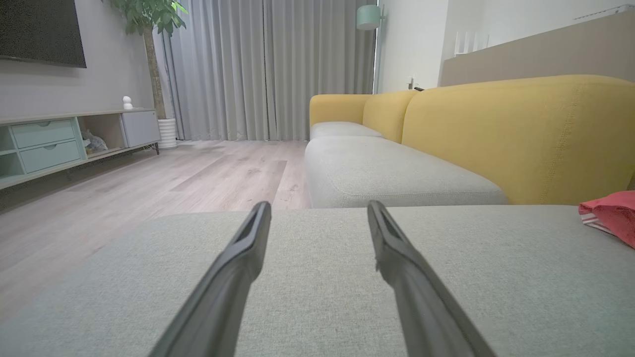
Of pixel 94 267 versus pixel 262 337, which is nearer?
pixel 262 337

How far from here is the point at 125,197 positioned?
1.488m

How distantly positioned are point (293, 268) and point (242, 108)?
3599 mm

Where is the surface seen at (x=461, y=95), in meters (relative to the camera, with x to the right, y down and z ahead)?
(0.639, -0.415, 1.060)

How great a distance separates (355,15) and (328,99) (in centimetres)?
138.5

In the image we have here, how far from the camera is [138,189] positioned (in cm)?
162.4

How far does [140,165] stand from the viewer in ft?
7.298

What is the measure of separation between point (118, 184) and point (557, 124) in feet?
7.733

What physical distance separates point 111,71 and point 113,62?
106 millimetres

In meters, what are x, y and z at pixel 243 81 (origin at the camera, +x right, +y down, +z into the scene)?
(-1.037, -1.508, 3.384)

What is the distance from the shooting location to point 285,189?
1659mm

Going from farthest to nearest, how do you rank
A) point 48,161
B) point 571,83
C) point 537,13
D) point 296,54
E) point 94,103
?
point 296,54, point 94,103, point 48,161, point 537,13, point 571,83

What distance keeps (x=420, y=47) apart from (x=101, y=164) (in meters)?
3.068

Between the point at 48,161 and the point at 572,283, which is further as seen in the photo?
the point at 48,161

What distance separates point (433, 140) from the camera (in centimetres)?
125.6

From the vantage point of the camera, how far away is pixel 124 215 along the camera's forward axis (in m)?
1.254

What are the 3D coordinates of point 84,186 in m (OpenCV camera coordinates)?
(-1.658, -0.016, 1.665)

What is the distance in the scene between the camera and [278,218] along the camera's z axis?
43.9 centimetres

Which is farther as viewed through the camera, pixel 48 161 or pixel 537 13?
pixel 48 161

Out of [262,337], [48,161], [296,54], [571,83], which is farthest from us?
[296,54]

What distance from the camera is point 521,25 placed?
1.317 meters

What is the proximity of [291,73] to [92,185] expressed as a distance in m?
2.638

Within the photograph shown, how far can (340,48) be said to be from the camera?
330.0 cm
